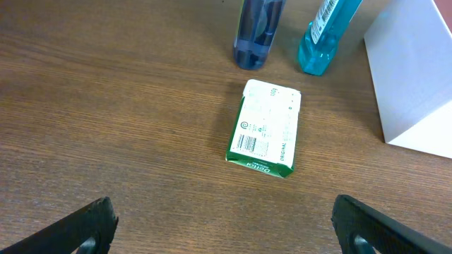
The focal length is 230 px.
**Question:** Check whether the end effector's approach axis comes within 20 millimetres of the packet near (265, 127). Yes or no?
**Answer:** No.

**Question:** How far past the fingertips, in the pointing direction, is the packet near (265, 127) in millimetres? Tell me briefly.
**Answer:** Something like 111 millimetres.

